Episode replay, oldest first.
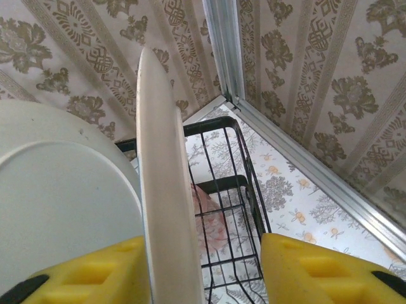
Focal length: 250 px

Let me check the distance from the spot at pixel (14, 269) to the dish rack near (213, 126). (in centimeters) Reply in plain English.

~19 centimeters

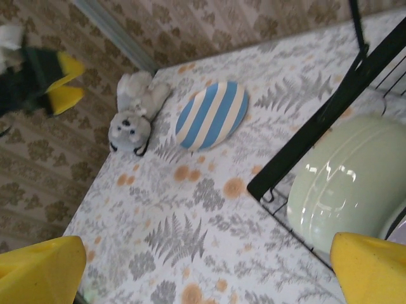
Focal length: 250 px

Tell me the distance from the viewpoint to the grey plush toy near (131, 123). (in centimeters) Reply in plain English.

I'd say 65 centimeters.

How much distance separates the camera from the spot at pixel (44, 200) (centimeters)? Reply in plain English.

It's 74 centimeters away.

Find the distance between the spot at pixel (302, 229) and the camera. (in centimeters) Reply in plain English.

24 centimeters.

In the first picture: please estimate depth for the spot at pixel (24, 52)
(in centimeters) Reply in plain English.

Maybe 31 centimeters.

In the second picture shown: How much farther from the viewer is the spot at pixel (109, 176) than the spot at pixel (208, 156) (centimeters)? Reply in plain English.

That's about 19 centimeters.

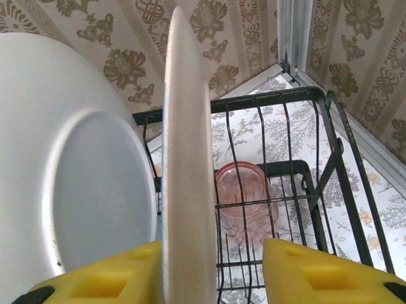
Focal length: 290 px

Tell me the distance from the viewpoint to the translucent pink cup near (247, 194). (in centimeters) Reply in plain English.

Its depth is about 30 centimeters.

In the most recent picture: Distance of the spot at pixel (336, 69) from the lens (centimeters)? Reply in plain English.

That's 48 centimeters.

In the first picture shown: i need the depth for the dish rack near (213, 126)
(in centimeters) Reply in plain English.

It's about 25 centimeters away.

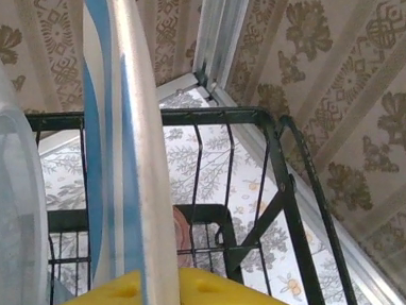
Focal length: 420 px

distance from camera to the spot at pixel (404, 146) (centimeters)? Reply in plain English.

42 centimeters.

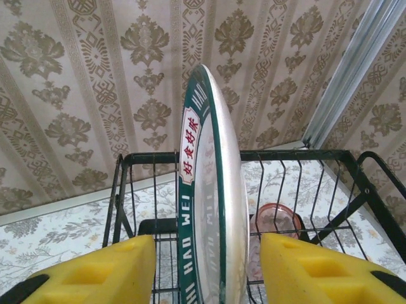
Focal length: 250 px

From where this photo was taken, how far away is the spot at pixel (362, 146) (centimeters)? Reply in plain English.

I'd say 56 centimeters.

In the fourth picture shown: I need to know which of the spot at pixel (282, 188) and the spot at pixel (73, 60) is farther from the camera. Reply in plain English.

That would be the spot at pixel (73, 60).

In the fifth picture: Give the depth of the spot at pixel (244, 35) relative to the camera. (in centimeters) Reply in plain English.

The camera is 40 centimeters from the spot at pixel (244, 35).

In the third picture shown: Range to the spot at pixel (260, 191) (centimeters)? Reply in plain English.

29 centimeters or so.

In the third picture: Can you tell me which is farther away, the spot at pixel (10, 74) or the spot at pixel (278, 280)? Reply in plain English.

The farther one is the spot at pixel (10, 74).

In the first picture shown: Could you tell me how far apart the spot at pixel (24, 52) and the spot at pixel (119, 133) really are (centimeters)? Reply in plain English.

approx 21 centimeters

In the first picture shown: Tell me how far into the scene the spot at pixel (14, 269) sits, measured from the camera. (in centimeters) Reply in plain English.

Close to 12 centimeters.

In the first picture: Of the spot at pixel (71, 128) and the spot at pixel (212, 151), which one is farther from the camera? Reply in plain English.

That's the spot at pixel (212, 151).

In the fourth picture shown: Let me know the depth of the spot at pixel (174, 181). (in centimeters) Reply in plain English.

That's 52 centimeters.

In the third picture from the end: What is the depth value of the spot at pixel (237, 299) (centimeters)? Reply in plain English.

About 39 centimeters from the camera.

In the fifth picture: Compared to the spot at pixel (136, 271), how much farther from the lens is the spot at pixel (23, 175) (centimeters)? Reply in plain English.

About 37 centimeters further away.

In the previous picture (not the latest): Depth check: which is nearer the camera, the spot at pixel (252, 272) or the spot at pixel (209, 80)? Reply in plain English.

The spot at pixel (252, 272) is in front.

